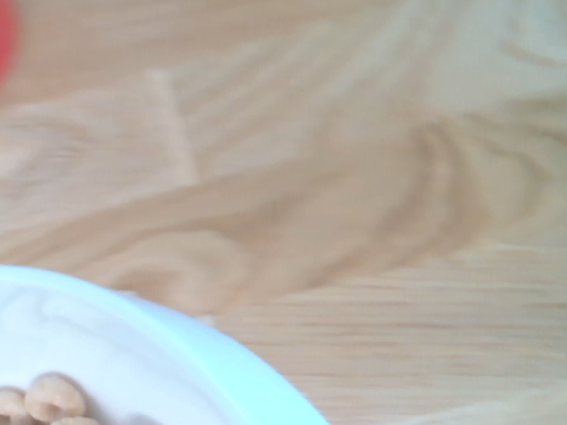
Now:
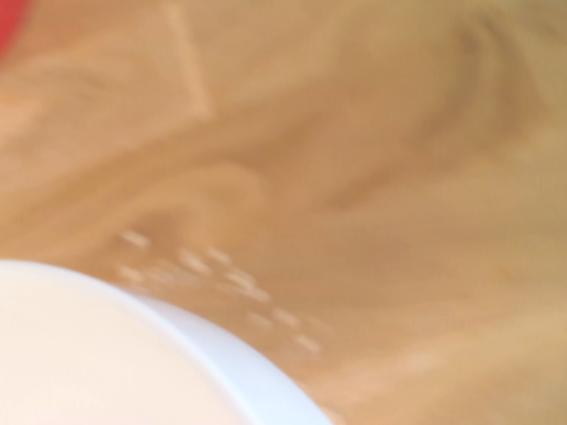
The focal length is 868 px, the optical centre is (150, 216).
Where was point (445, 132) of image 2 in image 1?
[400, 226]
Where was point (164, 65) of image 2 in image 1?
[151, 128]
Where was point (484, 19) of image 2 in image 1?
[439, 128]
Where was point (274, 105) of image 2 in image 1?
[252, 181]
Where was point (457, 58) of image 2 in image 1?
[414, 160]
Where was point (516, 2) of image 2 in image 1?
[466, 117]
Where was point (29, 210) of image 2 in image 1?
[12, 253]
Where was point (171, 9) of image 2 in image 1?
[160, 75]
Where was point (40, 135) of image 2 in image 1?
[26, 180]
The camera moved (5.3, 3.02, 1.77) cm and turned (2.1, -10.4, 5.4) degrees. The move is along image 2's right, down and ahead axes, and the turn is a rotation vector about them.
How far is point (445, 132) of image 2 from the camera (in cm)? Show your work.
Match in image 1: (400, 226)
Lens distortion: small
Without the rotation = (400, 226) rotated by (-2.1, 10.4, -5.4) degrees = (584, 227)
Disparity in x = 584 - 445 = 139 px
Pixels from centre = 584 - 150 = 434 px
Depth = (focal length * move right - pixels from centre * move ahead) / disparity = (868 * 5.3 - 434 * 1.77) / 139 = (4600.4 - 768.18) / 139 = 3832.22 / 139 = 27.6 cm
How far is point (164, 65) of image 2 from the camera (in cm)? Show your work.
Match in image 1: (151, 128)
Lens distortion: small
Without the rotation = (151, 128) rotated by (-2.1, 10.4, -5.4) degrees = (303, 152)
Disparity in x = 303 - 164 = 139 px
Pixels from centre = 303 - 150 = 153 px
Depth = (focal length * move right - pixels from centre * move ahead) / disparity = (868 * 5.3 - 153 * 1.77) / 139 = (4600.4 - 270.81) / 139 = 4329.59 / 139 = 31.1 cm
